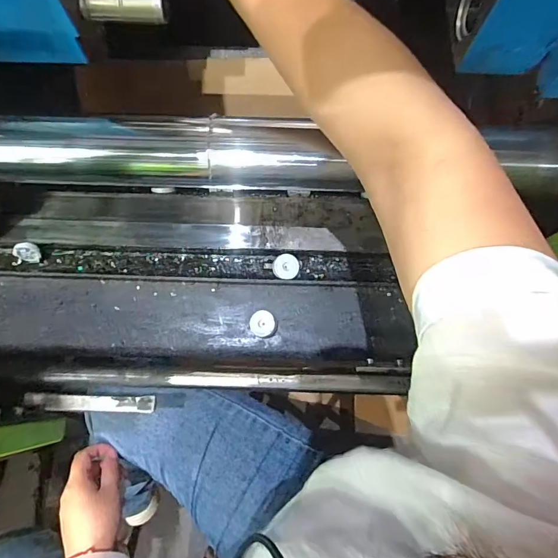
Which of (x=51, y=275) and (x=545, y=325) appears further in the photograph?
(x=51, y=275)

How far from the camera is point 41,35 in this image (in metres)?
0.33

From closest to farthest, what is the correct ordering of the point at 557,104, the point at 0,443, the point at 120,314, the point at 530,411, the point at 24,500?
the point at 530,411
the point at 0,443
the point at 557,104
the point at 120,314
the point at 24,500

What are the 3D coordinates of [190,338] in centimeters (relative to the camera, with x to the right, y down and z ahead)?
(-10.3, 6.8, 46.0)

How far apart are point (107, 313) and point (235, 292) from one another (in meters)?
0.15

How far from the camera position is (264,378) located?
37.4 centimetres

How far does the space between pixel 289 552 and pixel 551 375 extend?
0.20m

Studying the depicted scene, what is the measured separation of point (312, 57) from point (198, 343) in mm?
317

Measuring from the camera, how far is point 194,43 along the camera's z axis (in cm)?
73.0

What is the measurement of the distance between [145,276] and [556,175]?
1.456 feet

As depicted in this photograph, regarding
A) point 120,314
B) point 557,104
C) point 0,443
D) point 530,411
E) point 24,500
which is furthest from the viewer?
point 24,500

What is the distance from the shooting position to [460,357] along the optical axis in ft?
0.66

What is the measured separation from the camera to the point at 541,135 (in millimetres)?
404

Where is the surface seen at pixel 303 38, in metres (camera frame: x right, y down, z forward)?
(0.016, -0.161, 0.261)

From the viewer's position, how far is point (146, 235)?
47.2cm

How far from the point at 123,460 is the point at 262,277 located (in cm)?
29.0

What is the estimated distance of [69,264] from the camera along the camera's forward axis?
475 millimetres

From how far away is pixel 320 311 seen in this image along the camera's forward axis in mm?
475

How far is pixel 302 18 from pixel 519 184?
0.30 metres

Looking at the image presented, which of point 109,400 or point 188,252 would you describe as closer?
point 109,400

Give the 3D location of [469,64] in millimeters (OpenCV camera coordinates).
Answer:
(166, -188, 347)

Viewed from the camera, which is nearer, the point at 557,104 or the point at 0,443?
the point at 0,443

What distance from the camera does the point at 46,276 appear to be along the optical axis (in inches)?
18.47
